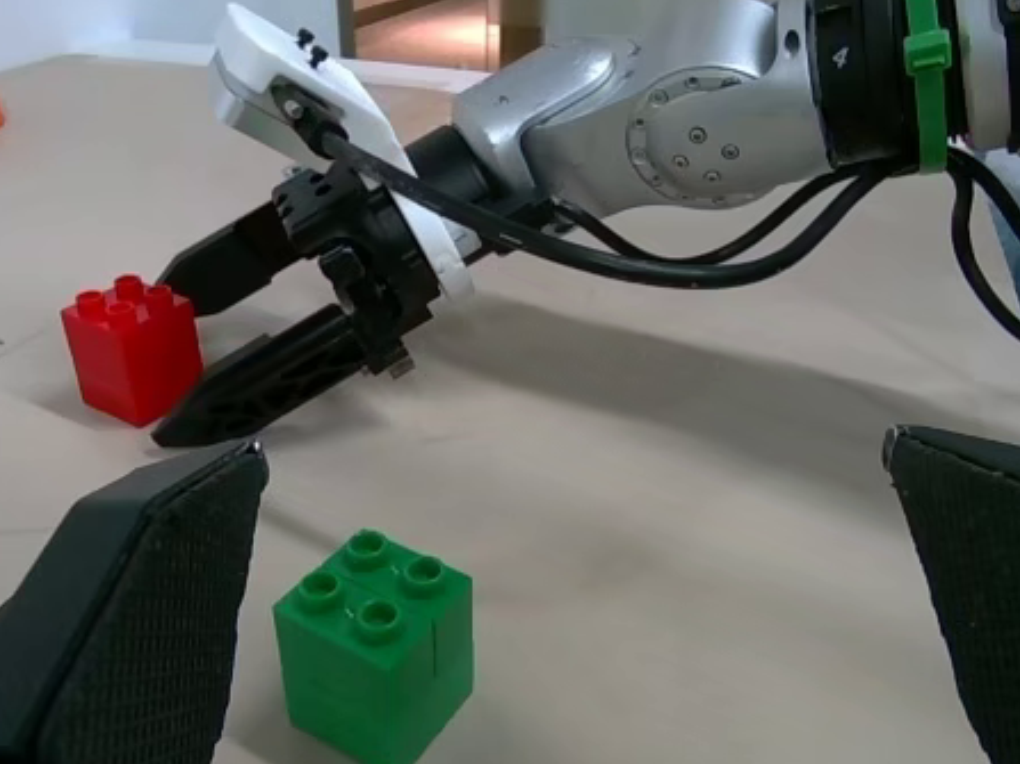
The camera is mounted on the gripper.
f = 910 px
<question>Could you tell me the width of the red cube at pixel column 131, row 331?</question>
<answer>Around 4.1 centimetres, I'd say.</answer>
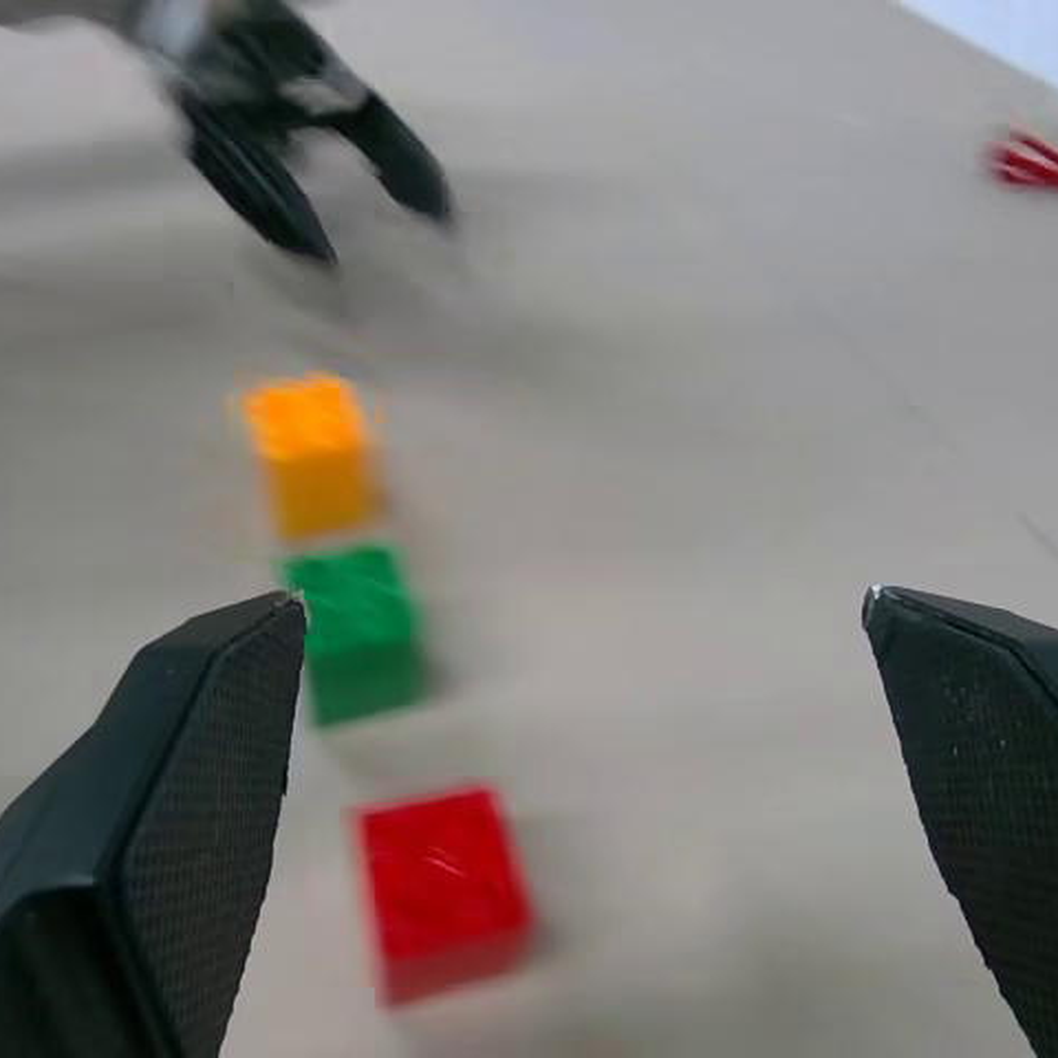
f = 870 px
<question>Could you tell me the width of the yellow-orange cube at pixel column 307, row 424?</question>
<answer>Around 3.1 centimetres, I'd say.</answer>
